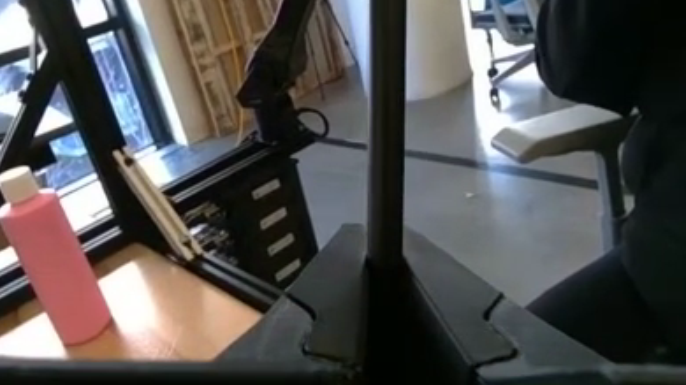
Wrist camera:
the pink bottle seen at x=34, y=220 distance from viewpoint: 46.9 cm
